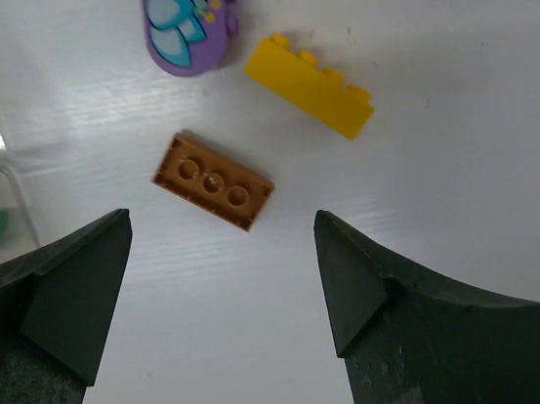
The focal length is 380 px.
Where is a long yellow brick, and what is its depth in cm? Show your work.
Position in the image: (309, 98)
Opposite edges: (255, 49), (368, 121)
Apparent size = √((368 − 255)² + (121 − 49)²) = 134 px
Actual size ≈ 6.4 cm
Distance = focal length × actual size / apparent size = 380 × 6.4 / 134 = 18.1 cm
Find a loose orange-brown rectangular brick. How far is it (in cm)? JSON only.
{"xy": [213, 180], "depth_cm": 22.3}
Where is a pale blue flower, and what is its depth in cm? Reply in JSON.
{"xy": [186, 5], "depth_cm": 17.5}
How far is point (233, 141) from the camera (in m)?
0.224
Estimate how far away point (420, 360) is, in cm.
6.5
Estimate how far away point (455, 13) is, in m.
0.197
